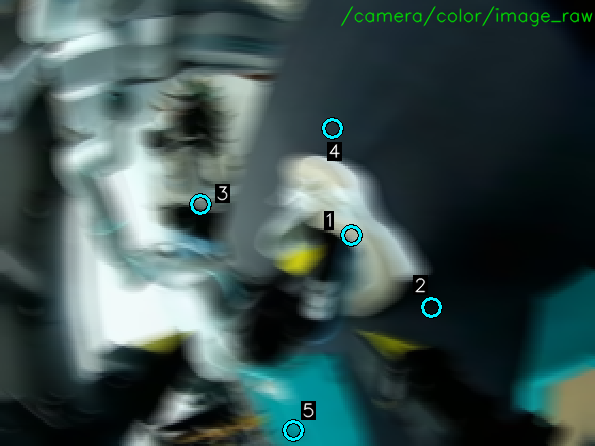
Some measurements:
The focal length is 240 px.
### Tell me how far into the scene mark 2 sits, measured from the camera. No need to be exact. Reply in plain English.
The depth is 10 in.

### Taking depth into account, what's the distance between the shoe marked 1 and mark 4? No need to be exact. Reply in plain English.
Best guess: 8 in.

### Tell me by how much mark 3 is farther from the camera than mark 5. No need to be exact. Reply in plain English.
Roughly 105 in.

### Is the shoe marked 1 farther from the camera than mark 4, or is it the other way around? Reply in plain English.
Mark 4, by depth.

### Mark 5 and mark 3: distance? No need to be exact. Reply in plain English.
I get 125 in.

